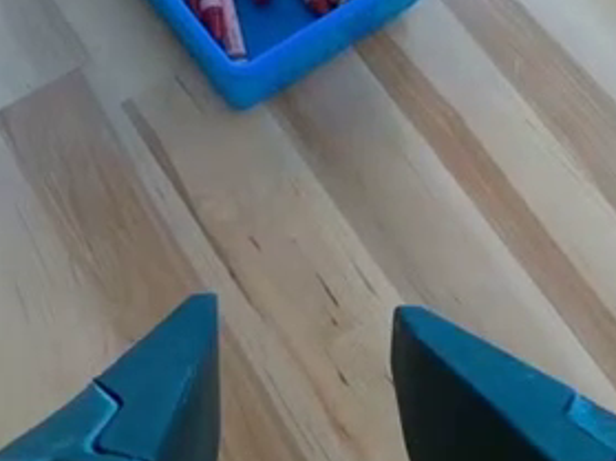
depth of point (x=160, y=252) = 10 in.
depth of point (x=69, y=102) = 10 in.
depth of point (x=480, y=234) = 11 in.
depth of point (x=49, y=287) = 10 in.
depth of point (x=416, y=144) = 11 in.
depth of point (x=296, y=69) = 10 in.
